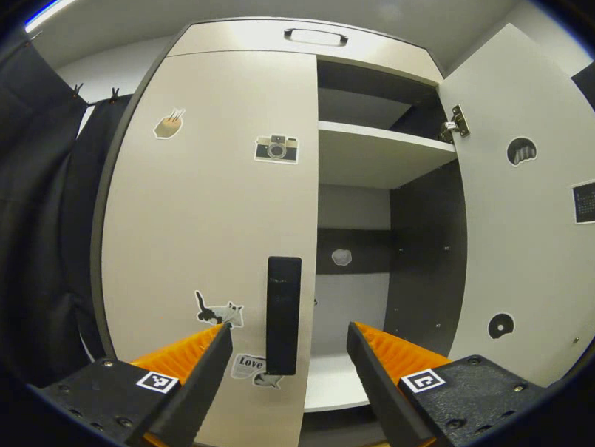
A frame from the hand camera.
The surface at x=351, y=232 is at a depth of 60 cm.
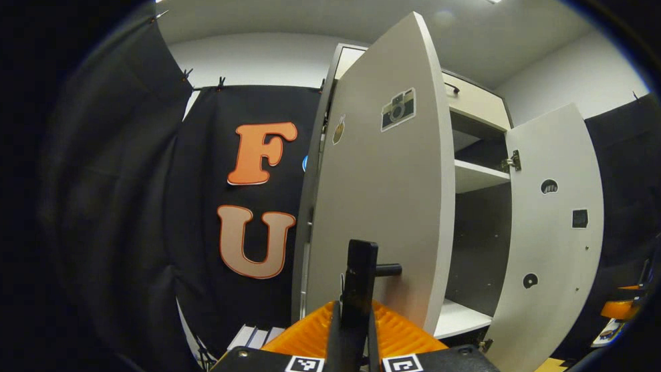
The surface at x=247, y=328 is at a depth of 17 cm.
